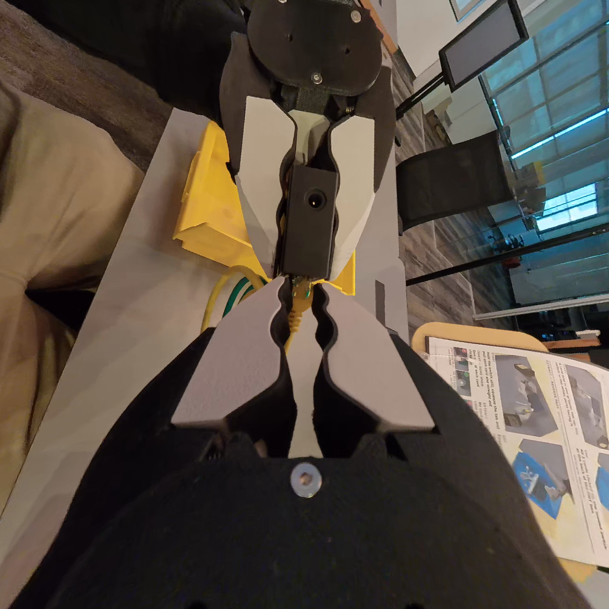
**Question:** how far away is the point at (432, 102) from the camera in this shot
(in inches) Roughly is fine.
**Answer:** 168 in

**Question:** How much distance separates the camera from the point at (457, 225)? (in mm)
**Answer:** 4266 mm

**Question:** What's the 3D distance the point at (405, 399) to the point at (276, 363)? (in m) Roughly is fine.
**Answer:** 0.04 m

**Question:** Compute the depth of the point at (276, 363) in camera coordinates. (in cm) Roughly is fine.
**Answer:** 8 cm

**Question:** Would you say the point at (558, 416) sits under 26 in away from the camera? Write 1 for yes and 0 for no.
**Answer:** 1

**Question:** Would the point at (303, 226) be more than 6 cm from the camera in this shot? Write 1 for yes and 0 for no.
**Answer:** 1

